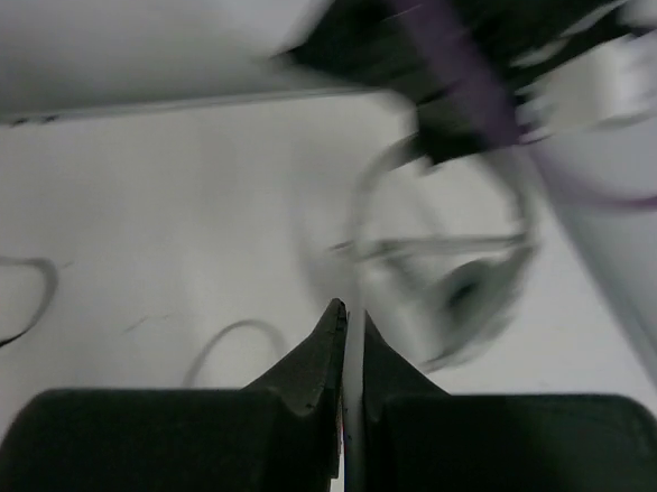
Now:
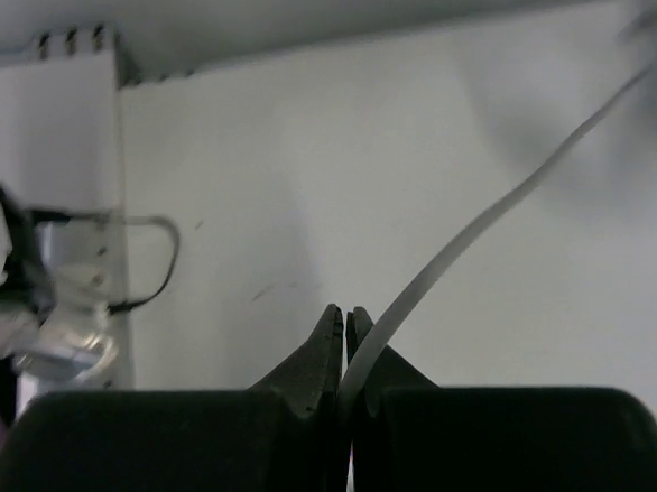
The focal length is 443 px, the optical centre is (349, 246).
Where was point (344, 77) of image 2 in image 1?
[208, 133]
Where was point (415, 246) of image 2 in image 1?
[274, 275]
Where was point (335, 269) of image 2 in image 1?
[206, 298]
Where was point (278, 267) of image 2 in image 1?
[152, 299]
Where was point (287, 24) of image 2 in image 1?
[150, 79]
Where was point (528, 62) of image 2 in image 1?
[358, 128]
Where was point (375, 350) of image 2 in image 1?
on the gripper
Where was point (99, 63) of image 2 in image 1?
out of view
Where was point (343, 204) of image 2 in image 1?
[210, 242]
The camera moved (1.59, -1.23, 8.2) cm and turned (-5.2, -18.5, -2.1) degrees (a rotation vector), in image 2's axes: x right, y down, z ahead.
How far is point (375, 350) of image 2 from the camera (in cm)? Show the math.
Same point in image 1: it moves with the camera, so can't triangulate
Estimated depth ≈ 10.0 cm
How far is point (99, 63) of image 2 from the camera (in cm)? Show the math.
Same point in image 1: out of view, so can't triangulate
Estimated depth ≈ 47.0 cm
